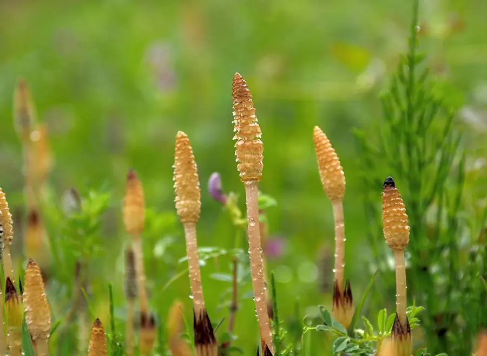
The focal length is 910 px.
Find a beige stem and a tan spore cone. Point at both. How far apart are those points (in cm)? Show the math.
Beige stem: pixel (256, 260), depth ≈ 25.6 cm
Tan spore cone: pixel (247, 131), depth ≈ 25.0 cm
Gap in the image plane ≈ 3.6 cm
Depth gap = 25.6 − 25.0 = 0.6 cm
Distance = √(gap in the image plane² + depth gap²) = √(3.6² + 0.6²) = 3.6 cm
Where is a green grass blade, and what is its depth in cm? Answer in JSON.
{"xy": [360, 306], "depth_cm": 27.4}
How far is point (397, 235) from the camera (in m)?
0.25
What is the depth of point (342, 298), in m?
0.28
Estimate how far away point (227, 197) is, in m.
0.33
